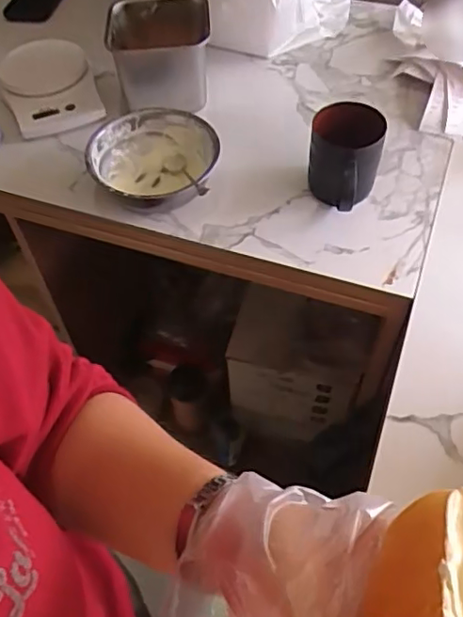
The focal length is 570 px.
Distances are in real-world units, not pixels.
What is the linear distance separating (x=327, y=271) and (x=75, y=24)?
77.2cm

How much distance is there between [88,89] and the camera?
81.8 centimetres

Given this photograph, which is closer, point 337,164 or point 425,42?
point 337,164

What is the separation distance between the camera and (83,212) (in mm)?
705

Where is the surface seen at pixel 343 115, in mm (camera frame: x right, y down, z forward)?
(129, -224, 665)

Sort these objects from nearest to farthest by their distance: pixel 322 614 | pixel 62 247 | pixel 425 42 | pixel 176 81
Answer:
pixel 322 614, pixel 176 81, pixel 425 42, pixel 62 247

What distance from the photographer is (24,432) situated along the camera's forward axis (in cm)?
30.5

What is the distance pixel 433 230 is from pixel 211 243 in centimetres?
26.1

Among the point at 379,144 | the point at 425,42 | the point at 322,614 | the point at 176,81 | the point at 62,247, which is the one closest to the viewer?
the point at 322,614

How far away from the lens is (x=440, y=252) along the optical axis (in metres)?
0.677

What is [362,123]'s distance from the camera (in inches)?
25.68

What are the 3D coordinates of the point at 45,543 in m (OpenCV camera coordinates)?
(-0.087, 0.110, 0.267)

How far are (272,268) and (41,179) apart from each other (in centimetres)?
33.0

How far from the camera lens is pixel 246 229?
684mm

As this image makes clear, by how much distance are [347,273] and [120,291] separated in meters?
0.728

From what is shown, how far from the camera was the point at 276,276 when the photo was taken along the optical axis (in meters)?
0.673

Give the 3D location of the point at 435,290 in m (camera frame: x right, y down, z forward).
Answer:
(0.238, -0.022, 0.678)

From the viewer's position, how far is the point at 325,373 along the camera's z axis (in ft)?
3.378

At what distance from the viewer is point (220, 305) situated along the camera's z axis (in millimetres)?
1235

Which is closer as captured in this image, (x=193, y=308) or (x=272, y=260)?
(x=272, y=260)

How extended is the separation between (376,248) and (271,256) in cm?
12.0

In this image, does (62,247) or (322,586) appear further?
(62,247)

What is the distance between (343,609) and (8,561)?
0.417 feet
